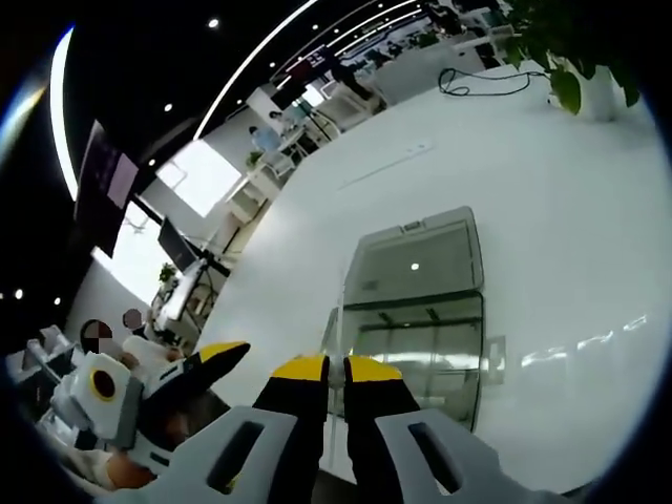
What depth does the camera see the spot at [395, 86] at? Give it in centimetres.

81 cm.

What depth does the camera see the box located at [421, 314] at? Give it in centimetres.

21 cm.

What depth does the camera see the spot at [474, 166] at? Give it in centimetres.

30 cm.

